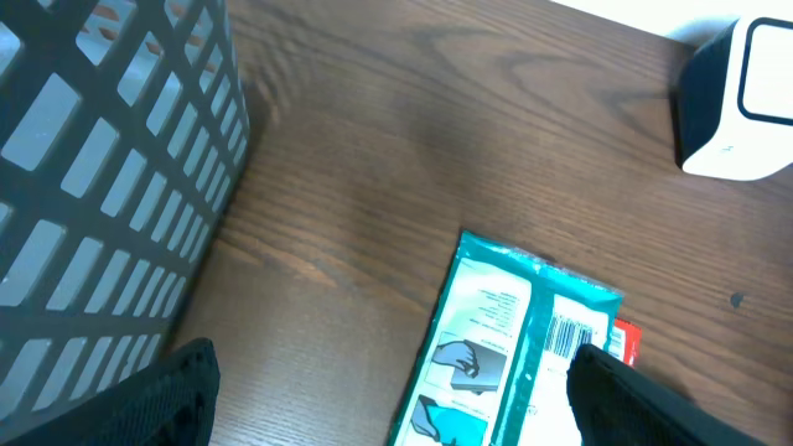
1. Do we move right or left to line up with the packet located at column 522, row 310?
Confirmed: right.
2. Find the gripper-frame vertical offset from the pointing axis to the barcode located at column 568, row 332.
Go 5 in down.
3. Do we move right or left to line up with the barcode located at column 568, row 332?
Confirmed: right.
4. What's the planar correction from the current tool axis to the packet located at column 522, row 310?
Move 4 in right and 5 in down.
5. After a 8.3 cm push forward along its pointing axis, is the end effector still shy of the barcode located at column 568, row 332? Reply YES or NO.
YES
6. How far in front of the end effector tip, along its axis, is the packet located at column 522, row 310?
The packet located at column 522, row 310: 7 in.
